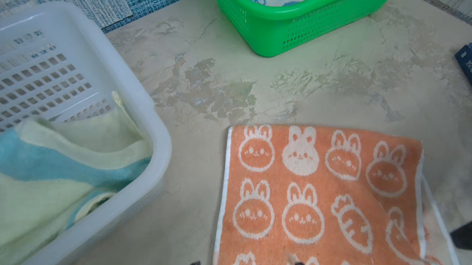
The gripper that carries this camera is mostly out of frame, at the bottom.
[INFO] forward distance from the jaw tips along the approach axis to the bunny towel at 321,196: 12.1 cm.
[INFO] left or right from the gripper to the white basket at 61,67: Left.
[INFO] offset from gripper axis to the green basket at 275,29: Right 4.4 cm and up 11.3 cm.
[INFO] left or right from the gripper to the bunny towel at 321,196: Right.
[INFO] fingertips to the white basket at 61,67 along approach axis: 20.9 cm.
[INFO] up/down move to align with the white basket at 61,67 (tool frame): Up 6.7 cm.
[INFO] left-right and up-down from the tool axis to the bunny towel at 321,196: Right 9.6 cm and down 6.9 cm.
